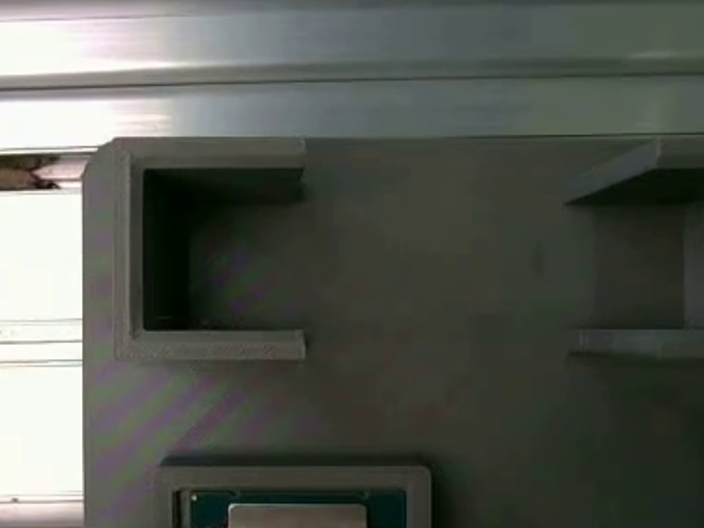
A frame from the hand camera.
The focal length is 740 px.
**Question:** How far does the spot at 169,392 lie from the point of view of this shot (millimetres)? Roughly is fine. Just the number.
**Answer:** 160

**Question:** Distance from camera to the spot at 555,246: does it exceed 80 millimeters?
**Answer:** Yes

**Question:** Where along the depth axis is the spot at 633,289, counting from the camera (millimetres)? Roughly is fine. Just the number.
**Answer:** 173

